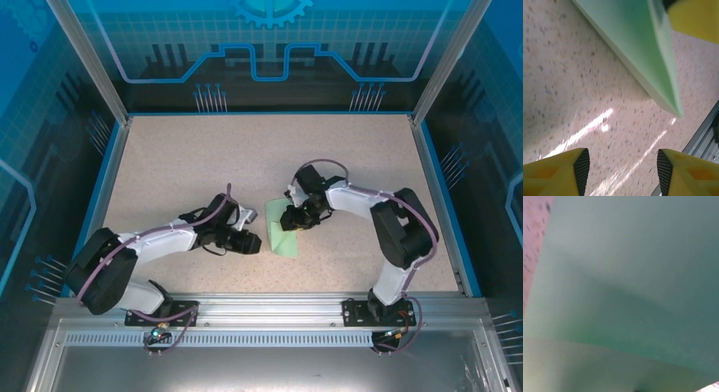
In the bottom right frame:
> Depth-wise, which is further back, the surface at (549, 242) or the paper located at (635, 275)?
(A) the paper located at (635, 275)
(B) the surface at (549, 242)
(B) the surface at (549, 242)
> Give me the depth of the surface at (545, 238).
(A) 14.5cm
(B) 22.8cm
(A) 14.5cm
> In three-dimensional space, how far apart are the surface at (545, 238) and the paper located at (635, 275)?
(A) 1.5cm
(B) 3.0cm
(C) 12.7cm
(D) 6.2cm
(D) 6.2cm
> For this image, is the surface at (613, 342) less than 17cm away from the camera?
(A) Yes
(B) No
(A) Yes
